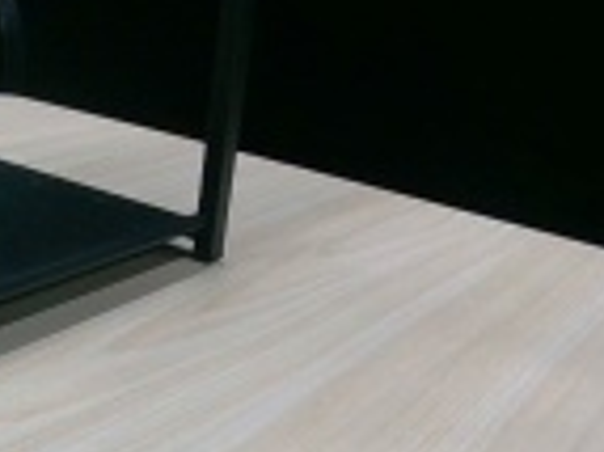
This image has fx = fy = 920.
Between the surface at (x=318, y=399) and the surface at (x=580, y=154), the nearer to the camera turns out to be the surface at (x=318, y=399).
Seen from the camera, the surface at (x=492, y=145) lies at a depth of 114.9 centimeters.
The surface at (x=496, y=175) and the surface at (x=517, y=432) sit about 89.0 centimeters from each other.
